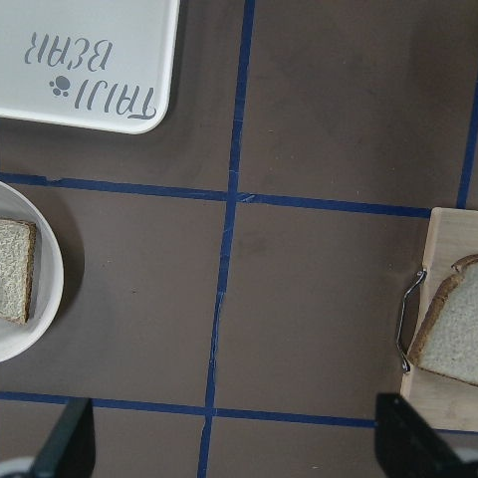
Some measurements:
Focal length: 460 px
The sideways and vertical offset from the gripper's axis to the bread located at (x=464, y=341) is 26 centimeters to the right and 8 centimeters down.
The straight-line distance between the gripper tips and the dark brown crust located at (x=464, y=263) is 40 centimeters.
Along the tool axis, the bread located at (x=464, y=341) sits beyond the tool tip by 31 centimeters.
